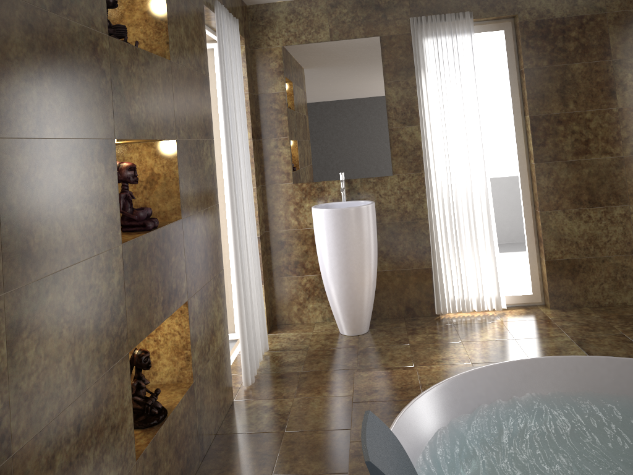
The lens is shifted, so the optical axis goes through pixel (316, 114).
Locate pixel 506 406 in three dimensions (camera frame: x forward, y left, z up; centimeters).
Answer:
(245, -87, -134)

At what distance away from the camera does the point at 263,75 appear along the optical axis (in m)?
4.21

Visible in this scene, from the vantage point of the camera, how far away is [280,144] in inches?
164

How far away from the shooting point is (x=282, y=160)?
416 cm

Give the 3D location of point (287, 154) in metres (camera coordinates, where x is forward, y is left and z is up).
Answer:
(4.16, 0.22, -0.31)

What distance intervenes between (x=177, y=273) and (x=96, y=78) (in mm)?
963

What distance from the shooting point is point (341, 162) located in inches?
162

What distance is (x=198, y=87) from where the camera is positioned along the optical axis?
9.16 ft

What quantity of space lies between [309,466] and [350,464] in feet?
1.00

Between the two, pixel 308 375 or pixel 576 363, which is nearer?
pixel 576 363

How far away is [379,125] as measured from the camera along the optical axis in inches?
161

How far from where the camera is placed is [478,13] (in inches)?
160

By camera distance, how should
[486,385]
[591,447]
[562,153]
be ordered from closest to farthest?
[591,447] → [486,385] → [562,153]

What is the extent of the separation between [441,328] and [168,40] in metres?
2.72

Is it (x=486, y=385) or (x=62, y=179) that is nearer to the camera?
(x=62, y=179)

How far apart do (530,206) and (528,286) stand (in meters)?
0.98

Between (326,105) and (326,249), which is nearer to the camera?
(326,249)

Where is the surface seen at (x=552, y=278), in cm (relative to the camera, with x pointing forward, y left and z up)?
(393, -173, -120)

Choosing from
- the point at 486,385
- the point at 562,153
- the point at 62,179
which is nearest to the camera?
the point at 62,179

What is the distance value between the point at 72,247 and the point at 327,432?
1.67m

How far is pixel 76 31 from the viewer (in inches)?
64.4

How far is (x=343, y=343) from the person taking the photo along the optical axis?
360 cm

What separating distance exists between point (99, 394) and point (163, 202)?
92 centimetres
